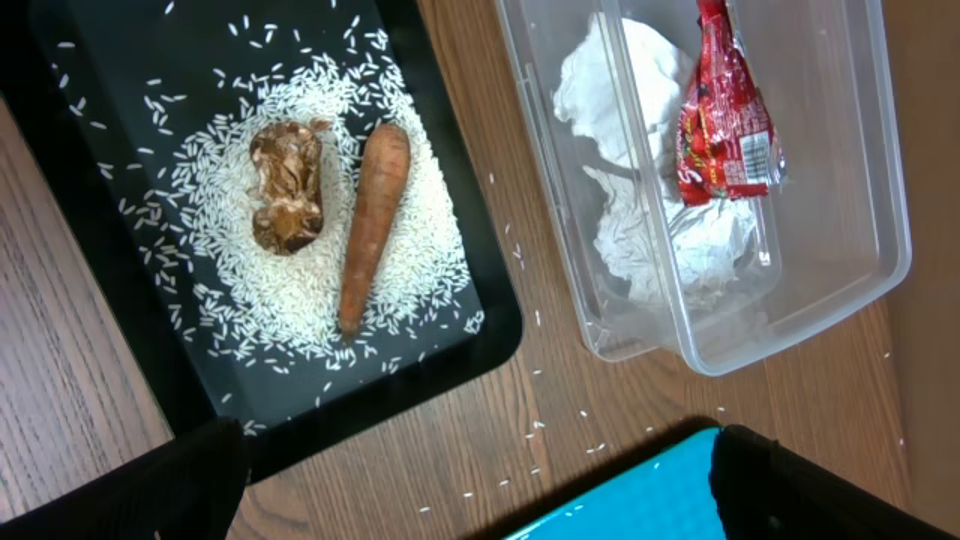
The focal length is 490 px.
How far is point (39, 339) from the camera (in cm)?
24.1
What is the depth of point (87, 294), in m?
0.25
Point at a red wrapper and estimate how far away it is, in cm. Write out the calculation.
Pixel: (725, 134)
Endpoints: (684, 102), (762, 102)
Size in the image = 762 - 684 = 78 px
Real size ≈ 4.9 cm
Depth = focal length · real size / size in the image = 490 · 4.9 / 78 = 30.8 cm
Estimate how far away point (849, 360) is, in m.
0.45
